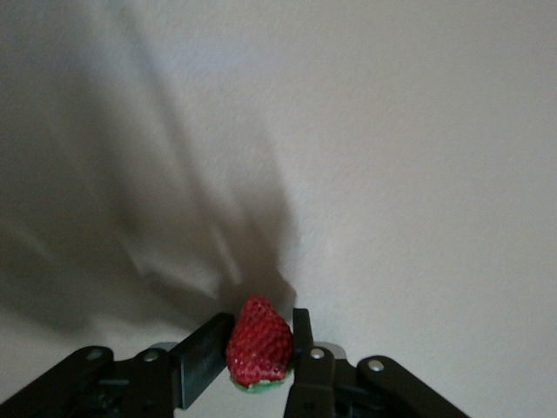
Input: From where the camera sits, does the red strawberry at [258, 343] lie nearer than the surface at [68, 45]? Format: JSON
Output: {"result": false}
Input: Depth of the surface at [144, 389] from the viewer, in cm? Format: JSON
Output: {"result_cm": 9.3}
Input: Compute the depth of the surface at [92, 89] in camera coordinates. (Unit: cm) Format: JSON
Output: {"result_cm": 10.5}
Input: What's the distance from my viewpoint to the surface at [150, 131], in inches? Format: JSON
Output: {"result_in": 4.5}
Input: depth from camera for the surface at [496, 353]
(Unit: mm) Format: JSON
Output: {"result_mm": 221}
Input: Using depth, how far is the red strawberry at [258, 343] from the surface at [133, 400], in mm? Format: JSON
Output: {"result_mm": 51}
